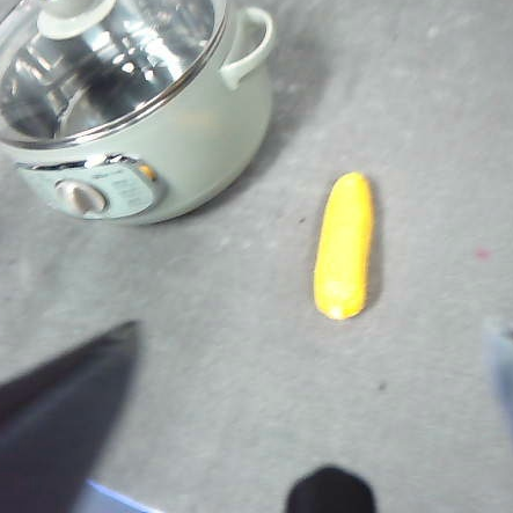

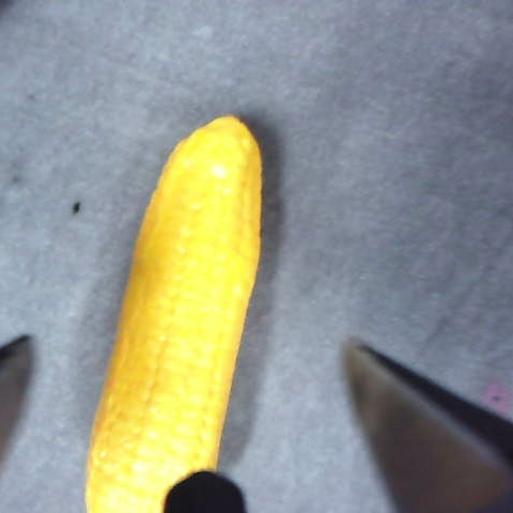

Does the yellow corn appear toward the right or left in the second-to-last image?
right

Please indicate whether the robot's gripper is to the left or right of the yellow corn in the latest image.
right

